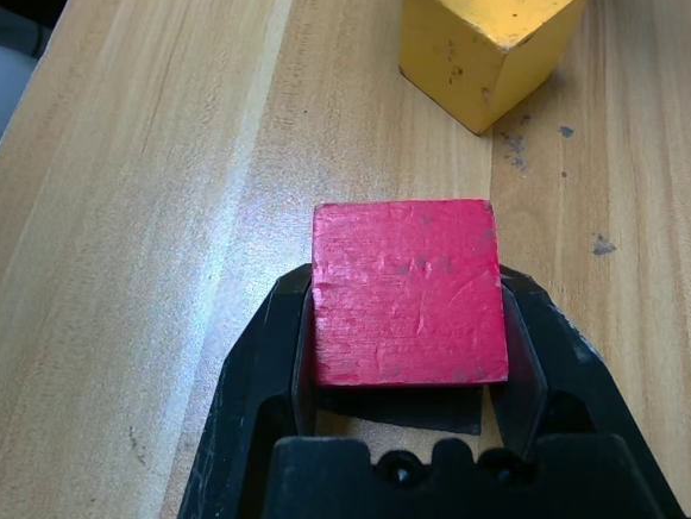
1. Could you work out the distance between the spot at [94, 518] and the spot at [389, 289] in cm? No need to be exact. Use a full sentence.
In the real scene, the spot at [94, 518] and the spot at [389, 289] are separated by 10 cm, point to point.
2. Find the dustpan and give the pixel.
The camera can't see the dustpan from here.
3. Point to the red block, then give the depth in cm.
[406, 292], 11 cm
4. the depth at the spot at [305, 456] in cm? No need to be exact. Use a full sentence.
Looking through the camera, the spot at [305, 456] is about 6 cm away.
